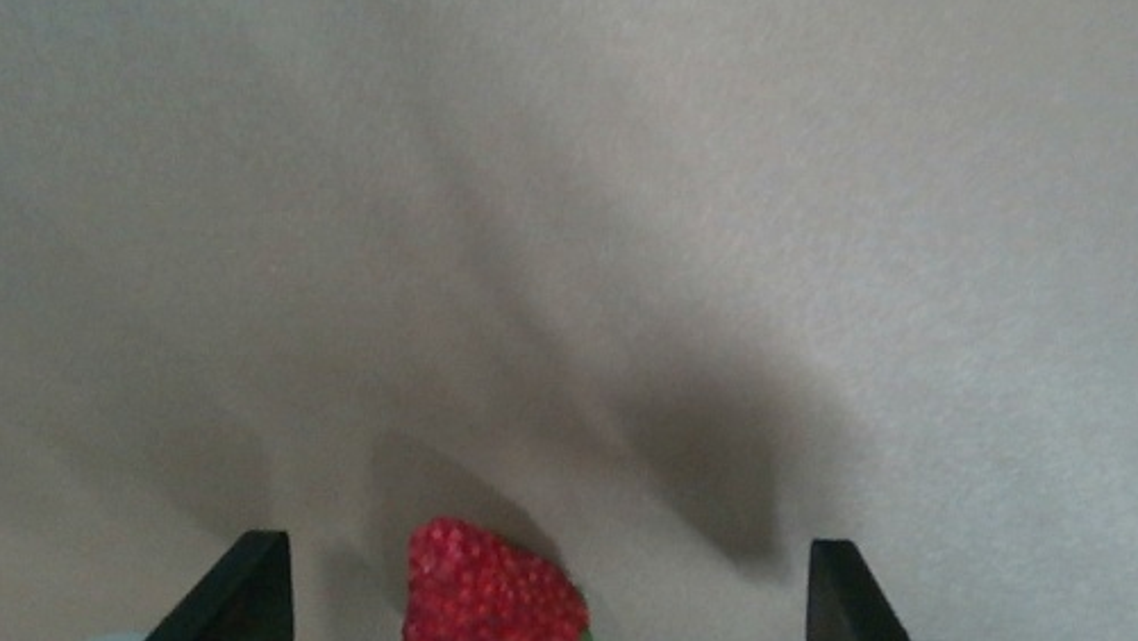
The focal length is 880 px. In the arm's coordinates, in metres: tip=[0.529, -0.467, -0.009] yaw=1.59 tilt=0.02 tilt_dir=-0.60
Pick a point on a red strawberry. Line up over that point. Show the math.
Red strawberry: at (496, 626)
Where the gripper would land: (551, 588)
Offset right in the picture ≈ -0.008 m
Offset up in the picture ≈ 0.004 m
Picture right, in the arm's axes = (cos(yaw), sin(yaw)) = (cos(1.59), sin(1.59)) = (-0.019, 1.000)
Picture up, in the arm's axes = (-sin(yaw), cos(yaw)) = (-1.000, -0.019)
Move = offset right × picture right + offset up × picture up = -0.008 × (-0.019, 1.000) + 0.004 × (-1.000, -0.019) = (-0.004, -0.008) m
Target = tip + move = (0.529, -0.467) + (-0.004, -0.008) = (0.525, -0.475) m
Length of the move = √((-0.004)² + (-0.008)²) = 0.009 m
Lined up already (within 0.02 m)? 0.009 < 0.02, so yes
